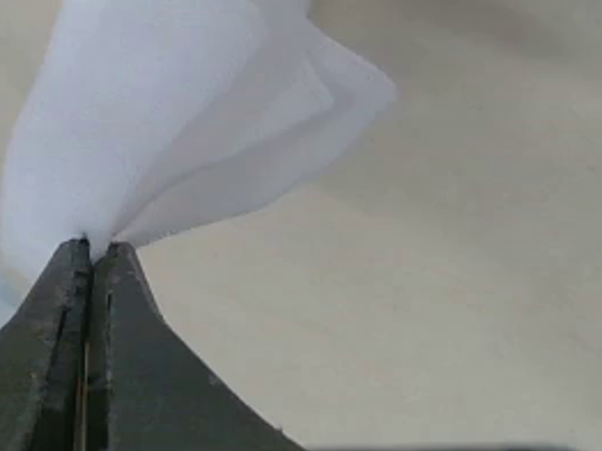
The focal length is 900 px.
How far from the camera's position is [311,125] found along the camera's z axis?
0.561 feet

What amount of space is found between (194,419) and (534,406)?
16.9cm

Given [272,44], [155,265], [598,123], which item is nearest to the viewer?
[272,44]

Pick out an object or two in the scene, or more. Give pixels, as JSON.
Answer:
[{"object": "crumpled white gauze square", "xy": [182, 90]}]

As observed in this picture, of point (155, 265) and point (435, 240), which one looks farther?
point (155, 265)

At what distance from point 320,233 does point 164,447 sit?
171mm

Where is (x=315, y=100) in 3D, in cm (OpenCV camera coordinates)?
(0.3, -2.4, 16.9)

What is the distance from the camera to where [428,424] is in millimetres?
257

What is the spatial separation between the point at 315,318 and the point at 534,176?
80 millimetres

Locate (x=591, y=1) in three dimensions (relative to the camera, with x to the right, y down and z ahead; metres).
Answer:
(0.056, -0.044, 0.181)

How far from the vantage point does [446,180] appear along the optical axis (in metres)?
0.22

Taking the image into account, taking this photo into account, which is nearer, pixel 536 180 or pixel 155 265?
pixel 536 180

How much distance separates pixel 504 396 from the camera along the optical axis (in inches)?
9.40

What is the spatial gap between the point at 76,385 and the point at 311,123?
0.300 feet

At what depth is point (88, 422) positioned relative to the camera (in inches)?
3.31

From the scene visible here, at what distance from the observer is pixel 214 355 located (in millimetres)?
290

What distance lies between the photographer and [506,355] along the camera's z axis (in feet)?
0.76

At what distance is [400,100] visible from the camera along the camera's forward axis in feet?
0.69
